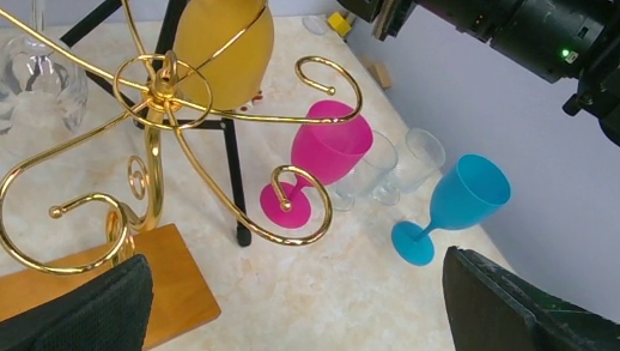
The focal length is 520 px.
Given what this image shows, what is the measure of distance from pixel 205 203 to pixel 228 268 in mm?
93

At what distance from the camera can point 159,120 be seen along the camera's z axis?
308 millimetres

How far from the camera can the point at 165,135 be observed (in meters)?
0.692

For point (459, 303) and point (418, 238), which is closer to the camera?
point (459, 303)

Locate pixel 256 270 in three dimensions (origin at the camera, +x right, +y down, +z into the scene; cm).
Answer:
(-6.6, 11.7, 63.2)

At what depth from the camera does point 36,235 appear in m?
0.541

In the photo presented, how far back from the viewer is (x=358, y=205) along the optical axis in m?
0.774

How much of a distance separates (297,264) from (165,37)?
31.5 cm

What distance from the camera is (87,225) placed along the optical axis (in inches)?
22.50

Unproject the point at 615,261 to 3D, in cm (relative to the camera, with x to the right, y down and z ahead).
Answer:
(46.8, 13.2, 78.7)

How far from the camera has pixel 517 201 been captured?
89.3cm

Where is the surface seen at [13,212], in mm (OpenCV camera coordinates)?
(-316, 40, 544)

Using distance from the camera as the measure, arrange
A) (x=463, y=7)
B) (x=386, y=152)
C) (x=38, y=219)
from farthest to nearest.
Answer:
1. (x=386, y=152)
2. (x=38, y=219)
3. (x=463, y=7)

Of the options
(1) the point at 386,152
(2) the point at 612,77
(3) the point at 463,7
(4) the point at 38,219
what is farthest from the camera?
(1) the point at 386,152

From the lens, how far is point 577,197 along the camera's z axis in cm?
81.2

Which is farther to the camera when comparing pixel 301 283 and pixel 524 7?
pixel 301 283

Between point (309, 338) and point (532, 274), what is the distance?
485 millimetres

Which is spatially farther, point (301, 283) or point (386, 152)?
point (386, 152)

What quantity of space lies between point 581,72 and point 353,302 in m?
0.433

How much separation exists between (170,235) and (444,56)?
607mm

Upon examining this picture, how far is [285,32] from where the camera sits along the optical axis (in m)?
0.950

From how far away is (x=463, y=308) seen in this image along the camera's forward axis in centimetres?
13.1

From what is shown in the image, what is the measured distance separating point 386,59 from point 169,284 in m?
0.678
